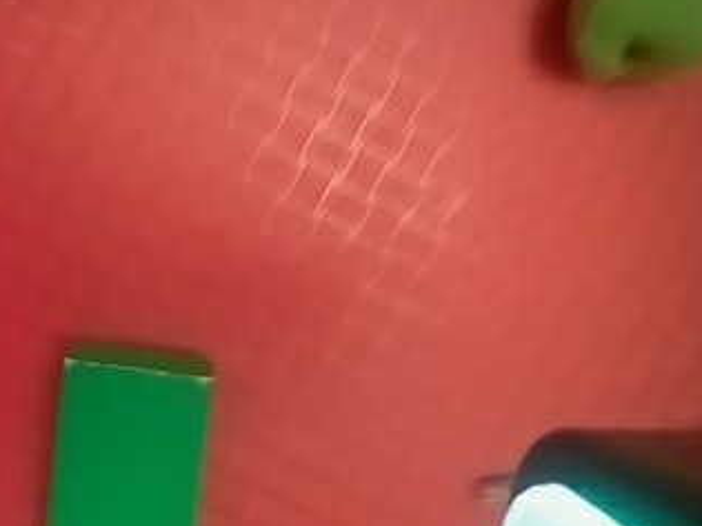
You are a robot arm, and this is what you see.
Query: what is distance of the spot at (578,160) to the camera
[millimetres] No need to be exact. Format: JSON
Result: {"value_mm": 170}
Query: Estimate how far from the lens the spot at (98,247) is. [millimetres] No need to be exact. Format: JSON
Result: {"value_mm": 148}
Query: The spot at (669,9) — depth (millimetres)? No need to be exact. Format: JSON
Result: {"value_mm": 142}
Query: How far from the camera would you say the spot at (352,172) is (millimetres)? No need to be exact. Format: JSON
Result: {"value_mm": 159}
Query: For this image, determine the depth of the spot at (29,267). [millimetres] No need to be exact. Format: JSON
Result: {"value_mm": 145}
